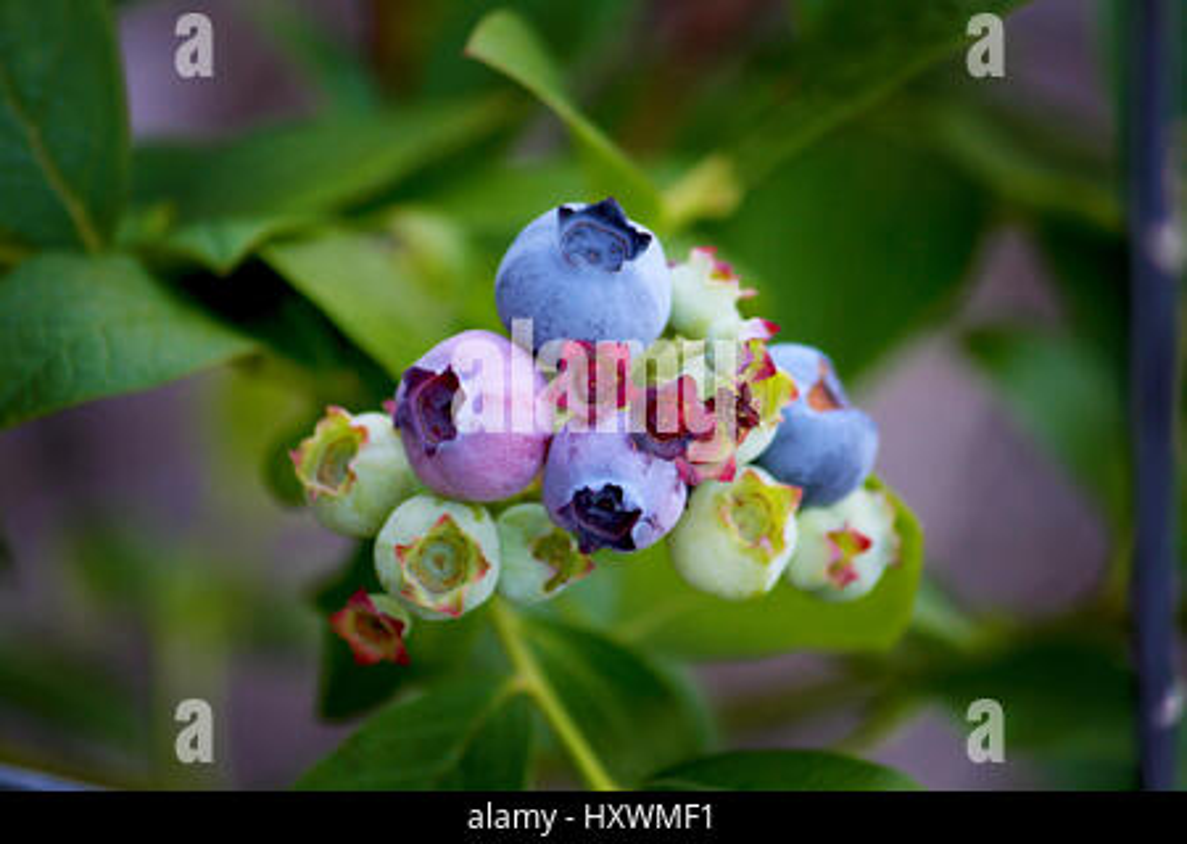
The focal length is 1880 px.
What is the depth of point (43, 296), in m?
0.173
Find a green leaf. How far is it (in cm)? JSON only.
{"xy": [309, 162], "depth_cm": 22.5}
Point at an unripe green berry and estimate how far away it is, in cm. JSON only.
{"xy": [737, 536], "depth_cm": 15.1}
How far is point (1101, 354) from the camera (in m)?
0.287
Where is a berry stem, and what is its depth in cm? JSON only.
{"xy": [549, 700], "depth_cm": 19.4}
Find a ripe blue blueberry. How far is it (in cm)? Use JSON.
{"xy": [586, 278], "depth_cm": 14.6}
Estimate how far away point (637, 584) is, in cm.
23.6
